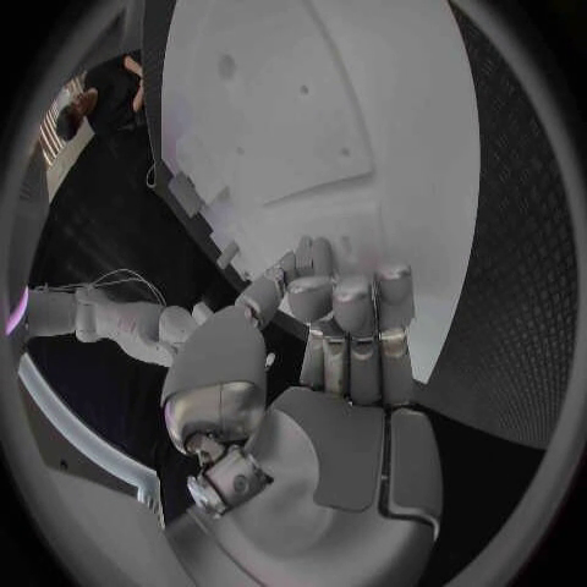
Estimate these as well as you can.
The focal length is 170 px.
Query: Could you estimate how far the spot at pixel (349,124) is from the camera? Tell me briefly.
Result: 5.6 cm, roughly.
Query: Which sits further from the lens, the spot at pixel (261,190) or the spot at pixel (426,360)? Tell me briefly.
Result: It would be the spot at pixel (426,360).
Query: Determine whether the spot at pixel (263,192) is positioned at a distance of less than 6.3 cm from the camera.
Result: nope
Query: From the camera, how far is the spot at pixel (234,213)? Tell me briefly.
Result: It's about 19.4 cm away.
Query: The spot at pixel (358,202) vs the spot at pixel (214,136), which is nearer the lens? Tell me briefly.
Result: The spot at pixel (358,202) is closer.
